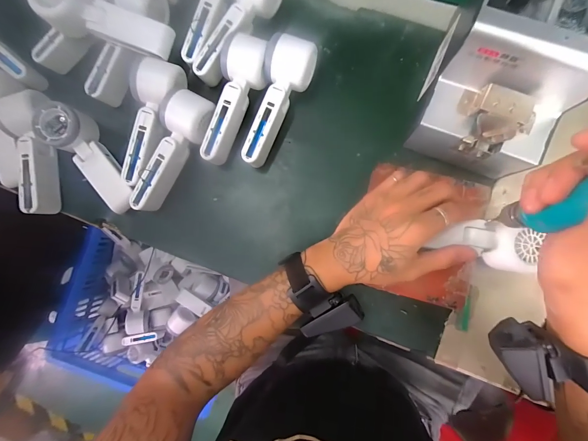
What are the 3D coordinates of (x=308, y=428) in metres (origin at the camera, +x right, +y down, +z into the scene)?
(0.022, 0.312, 0.430)

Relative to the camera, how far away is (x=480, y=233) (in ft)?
0.996

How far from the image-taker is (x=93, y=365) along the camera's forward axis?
0.751 meters

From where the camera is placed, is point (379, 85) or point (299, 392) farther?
point (299, 392)

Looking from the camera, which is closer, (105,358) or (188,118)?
(188,118)

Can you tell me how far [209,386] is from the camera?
12.20 inches

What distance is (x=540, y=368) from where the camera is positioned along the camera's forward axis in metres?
0.226

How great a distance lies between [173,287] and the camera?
0.781 m

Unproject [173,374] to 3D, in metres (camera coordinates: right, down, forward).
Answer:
(-0.126, 0.162, 0.301)

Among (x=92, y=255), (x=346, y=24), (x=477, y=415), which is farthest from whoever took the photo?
(x=477, y=415)

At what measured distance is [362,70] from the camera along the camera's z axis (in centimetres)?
38.9

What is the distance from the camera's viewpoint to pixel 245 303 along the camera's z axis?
31.5 centimetres

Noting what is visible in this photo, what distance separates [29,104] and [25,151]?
0.195 feet

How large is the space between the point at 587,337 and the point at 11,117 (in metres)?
0.620

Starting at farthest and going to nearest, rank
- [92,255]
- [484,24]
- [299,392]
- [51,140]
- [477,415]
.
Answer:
[477,415], [92,255], [299,392], [51,140], [484,24]

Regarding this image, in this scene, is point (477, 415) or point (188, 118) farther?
point (477, 415)

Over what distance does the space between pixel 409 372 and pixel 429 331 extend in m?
0.174

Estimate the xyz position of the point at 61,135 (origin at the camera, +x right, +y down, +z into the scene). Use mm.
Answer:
(-290, -106, 358)

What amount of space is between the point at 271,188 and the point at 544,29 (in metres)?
0.301

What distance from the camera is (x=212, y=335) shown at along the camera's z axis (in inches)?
12.16

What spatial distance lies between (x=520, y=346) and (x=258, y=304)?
23.1cm

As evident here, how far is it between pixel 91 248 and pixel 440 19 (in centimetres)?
83.9

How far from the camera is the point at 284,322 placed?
12.19 inches
